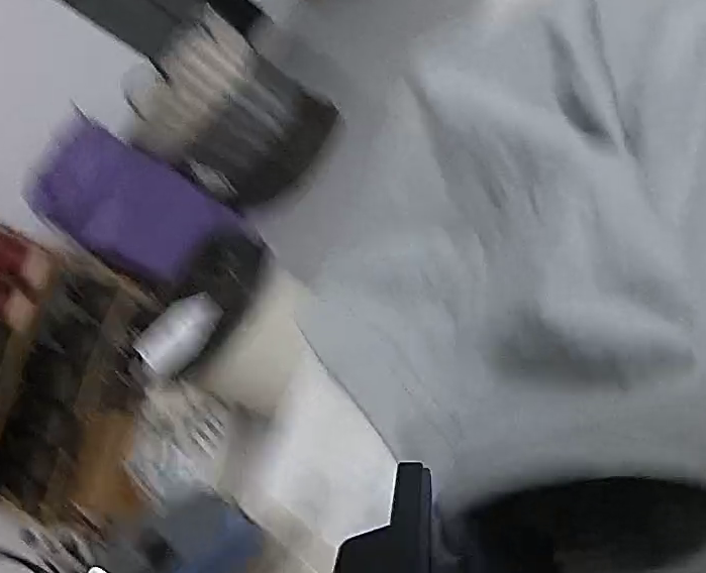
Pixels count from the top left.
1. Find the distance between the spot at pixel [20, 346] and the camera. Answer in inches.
52.8 inches
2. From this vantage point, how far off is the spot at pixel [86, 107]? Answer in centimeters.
180.4 centimeters
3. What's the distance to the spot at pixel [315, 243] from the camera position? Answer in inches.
56.6 inches
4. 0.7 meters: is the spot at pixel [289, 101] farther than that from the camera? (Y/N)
Y
